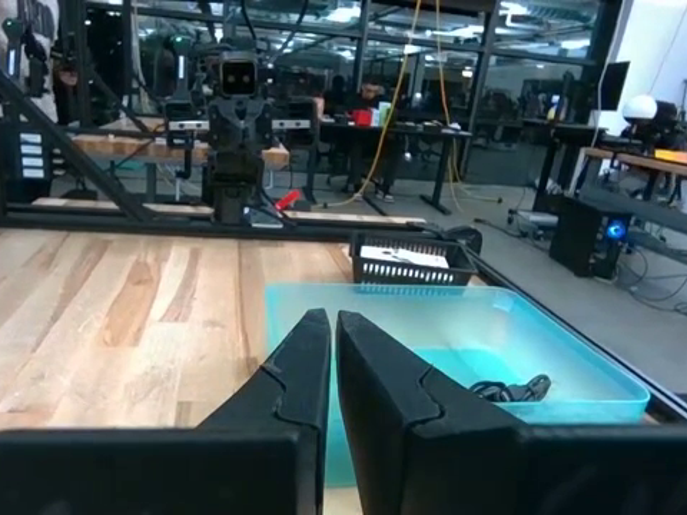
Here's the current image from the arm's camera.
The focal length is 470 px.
Operator: I want to know how far point x=576, y=146 is from the camera. I need it in feet.
Robot: 12.0 feet
Operator: Is point x=408, y=65 nearer to the camera than point x=551, y=252, or the other way round?
Robot: Point x=551, y=252
Operator: What's the z-distance of point x=231, y=369 from the camera, in feet?
Robot: 1.3 feet
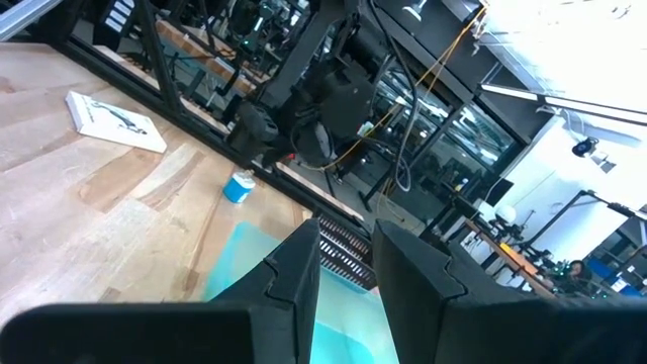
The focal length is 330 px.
Operator: I want to know how far point x=541, y=258 is from the camera. I need it in feet.
Robot: 11.1 feet
Operator: Is point x=457, y=239 nearer to the camera than point x=206, y=161, or the other way round?
Robot: Point x=206, y=161
Operator: What's the z-distance of point x=288, y=202 from the camera, in feet?
Robot: 2.2 feet
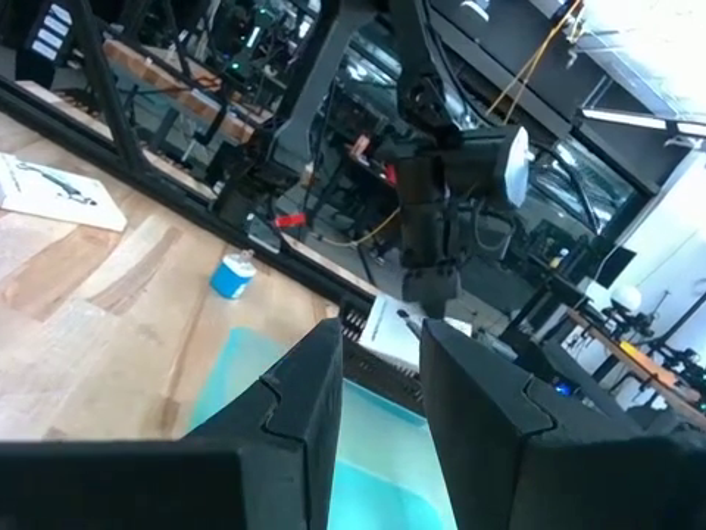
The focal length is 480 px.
Operator: I want to know how far point x=642, y=161 is from the camera. I need it in feet.
Robot: 14.3 feet
Operator: Is point x=580, y=230 nearer to the camera than point x=434, y=118, or the other way round?
Robot: Point x=434, y=118
Operator: What's the z-distance of point x=109, y=187 from the camera, in feet?
Robot: 1.9 feet
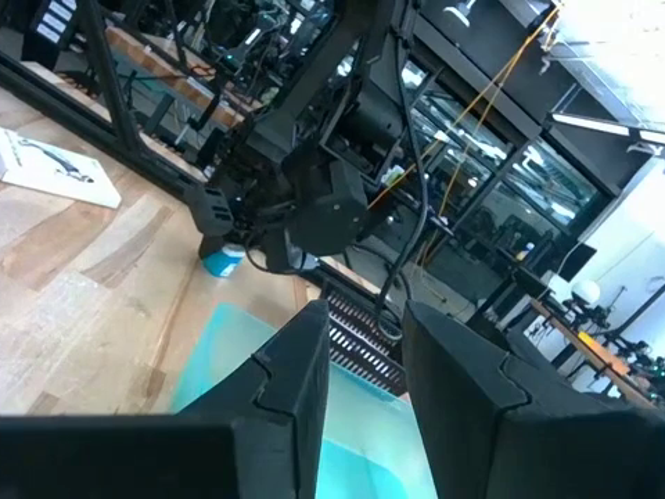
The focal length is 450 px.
Operator: I want to know how far point x=564, y=38 is from the camera. I need it in feet.
Robot: 13.0 feet
Operator: Is point x=489, y=252 nearer to the camera than point x=376, y=474, or the other way round?
Robot: Point x=376, y=474
Operator: What's the z-distance of point x=532, y=191 from the camera, in feet?
Robot: 14.6 feet
